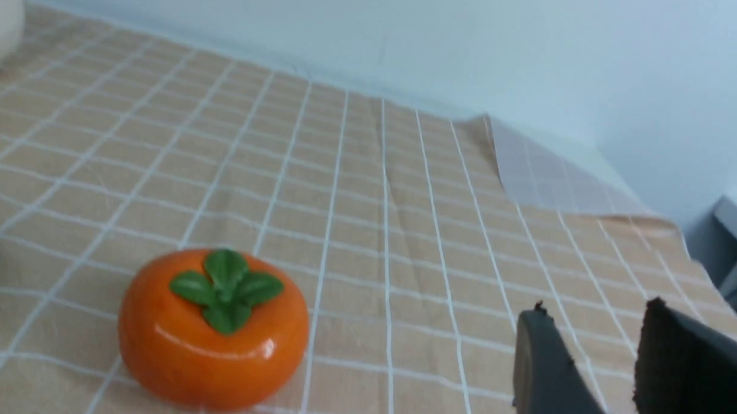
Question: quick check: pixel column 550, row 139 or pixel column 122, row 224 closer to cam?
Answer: pixel column 122, row 224

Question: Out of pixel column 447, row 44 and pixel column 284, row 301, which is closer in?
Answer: pixel column 284, row 301

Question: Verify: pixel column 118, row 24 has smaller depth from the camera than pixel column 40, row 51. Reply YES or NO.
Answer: NO

